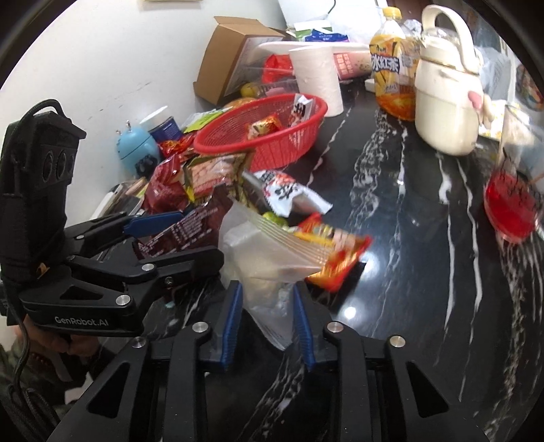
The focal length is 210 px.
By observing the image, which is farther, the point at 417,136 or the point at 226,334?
the point at 417,136

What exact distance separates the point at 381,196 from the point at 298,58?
25.7 centimetres

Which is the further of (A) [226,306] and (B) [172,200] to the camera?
(B) [172,200]

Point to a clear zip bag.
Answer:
(268, 258)

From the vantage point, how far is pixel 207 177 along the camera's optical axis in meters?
0.184

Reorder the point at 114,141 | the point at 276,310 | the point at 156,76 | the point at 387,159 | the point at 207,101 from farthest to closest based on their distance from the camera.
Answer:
the point at 207,101 > the point at 156,76 > the point at 114,141 > the point at 387,159 > the point at 276,310

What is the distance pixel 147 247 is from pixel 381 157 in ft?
0.864

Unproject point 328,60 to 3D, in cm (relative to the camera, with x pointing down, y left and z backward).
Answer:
(-26.9, -9.5, -23.5)

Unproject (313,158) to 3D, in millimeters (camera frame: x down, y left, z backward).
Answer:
(-91, -57, -243)

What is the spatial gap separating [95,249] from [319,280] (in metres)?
0.169

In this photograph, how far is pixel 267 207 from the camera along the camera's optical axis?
18.0 centimetres

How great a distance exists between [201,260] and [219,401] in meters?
0.103

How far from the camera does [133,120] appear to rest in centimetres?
36.5

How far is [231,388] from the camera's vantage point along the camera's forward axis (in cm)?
11.5

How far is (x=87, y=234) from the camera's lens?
0.118m

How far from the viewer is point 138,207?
29.9 centimetres

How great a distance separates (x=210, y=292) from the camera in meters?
0.170

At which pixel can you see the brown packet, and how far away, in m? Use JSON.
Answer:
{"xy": [190, 228], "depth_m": 0.156}

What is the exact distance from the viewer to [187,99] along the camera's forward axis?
47.6 cm
